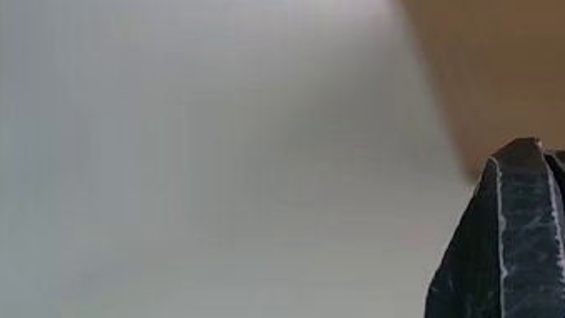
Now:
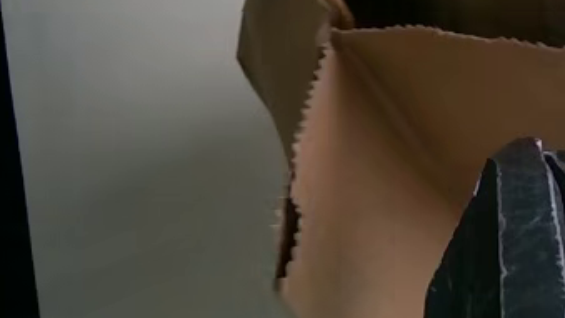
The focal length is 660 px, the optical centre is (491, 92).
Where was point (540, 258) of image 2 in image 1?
on the gripper
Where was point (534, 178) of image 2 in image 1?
on the gripper
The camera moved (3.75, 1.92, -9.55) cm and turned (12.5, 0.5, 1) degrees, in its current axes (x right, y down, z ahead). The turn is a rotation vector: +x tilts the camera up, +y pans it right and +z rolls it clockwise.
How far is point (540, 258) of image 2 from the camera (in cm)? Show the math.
In image 1: it moves with the camera, so can't triangulate
Estimated depth ≈ 6.5 cm
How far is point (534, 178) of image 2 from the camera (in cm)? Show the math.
In image 1: it moves with the camera, so can't triangulate
Estimated depth ≈ 7.7 cm
